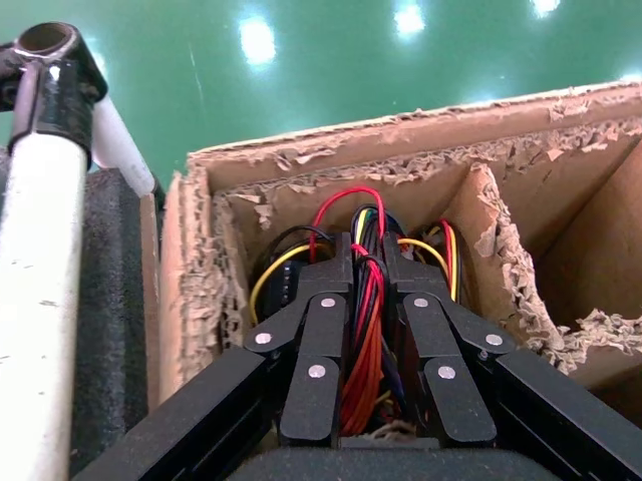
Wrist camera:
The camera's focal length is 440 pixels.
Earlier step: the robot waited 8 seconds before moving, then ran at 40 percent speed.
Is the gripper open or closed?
Nearly closed
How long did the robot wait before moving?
8 seconds
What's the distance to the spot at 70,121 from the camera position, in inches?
8.0 inches
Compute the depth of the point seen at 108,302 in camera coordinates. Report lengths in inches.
9.0 inches
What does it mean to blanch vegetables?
Boil them briefly, then cool them in ice water
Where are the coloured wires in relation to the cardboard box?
The coloured wires are inside a compartment of the cardboard box.
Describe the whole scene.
A black gripper reaches into a worn cardboard box with torn, ragged edges and dividers, where there is a bundle of red, yellow and black wires. A white tube with black fittings stands to the left, and a shiny green floor is visible behind the box.
